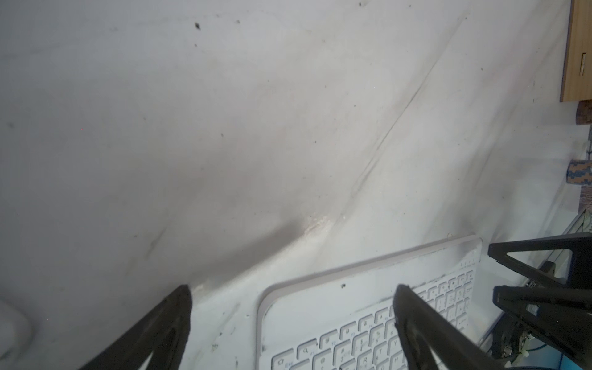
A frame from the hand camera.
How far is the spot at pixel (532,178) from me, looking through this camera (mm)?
About 280 mm.
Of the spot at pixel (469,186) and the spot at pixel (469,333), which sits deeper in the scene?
I'd go with the spot at pixel (469,333).
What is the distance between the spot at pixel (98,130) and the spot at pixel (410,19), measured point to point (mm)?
~178 mm
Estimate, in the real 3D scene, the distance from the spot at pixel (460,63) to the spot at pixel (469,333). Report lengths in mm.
Close to 295 mm.
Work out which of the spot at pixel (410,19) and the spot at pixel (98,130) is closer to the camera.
The spot at pixel (98,130), I think.
